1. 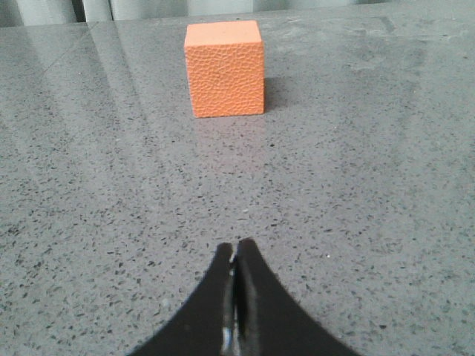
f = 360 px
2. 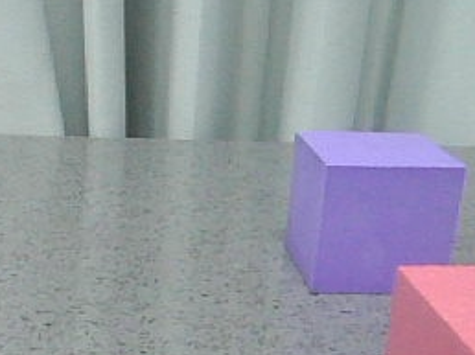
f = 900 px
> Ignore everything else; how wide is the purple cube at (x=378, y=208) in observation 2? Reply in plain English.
roughly 8cm
